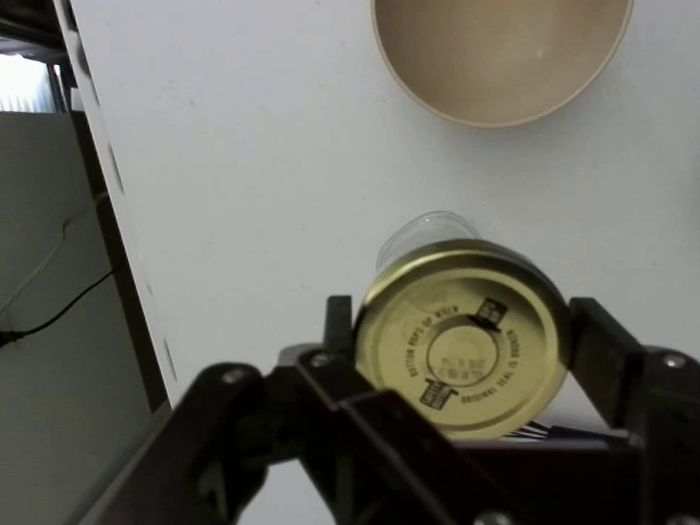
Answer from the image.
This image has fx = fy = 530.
Prompt: Can you see the lid?
Response: yes

